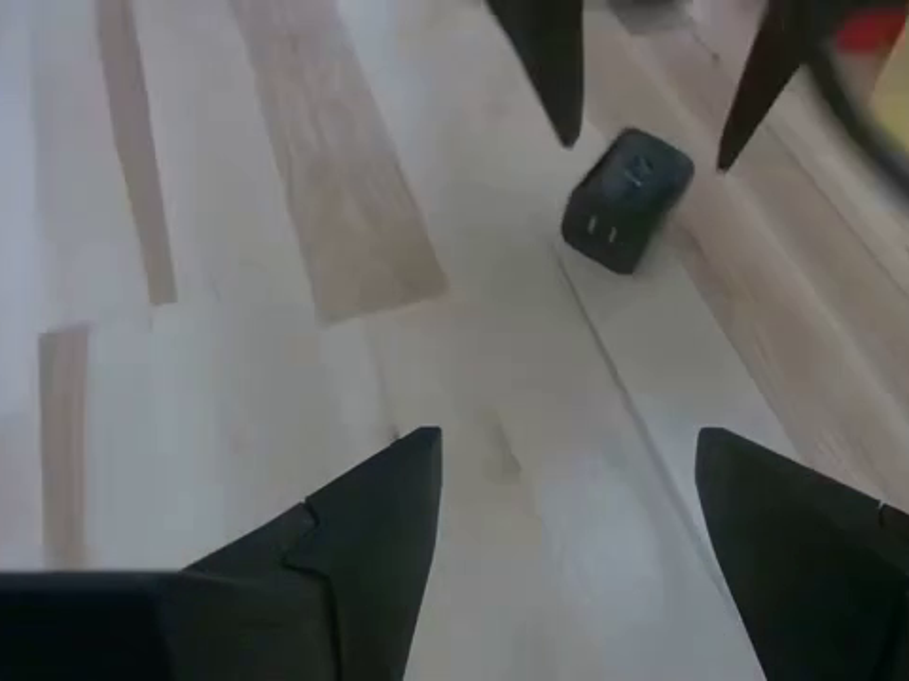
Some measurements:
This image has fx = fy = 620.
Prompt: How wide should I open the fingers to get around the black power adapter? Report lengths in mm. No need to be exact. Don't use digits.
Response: thirty millimetres

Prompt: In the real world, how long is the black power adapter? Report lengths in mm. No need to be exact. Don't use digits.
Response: forty-eight millimetres

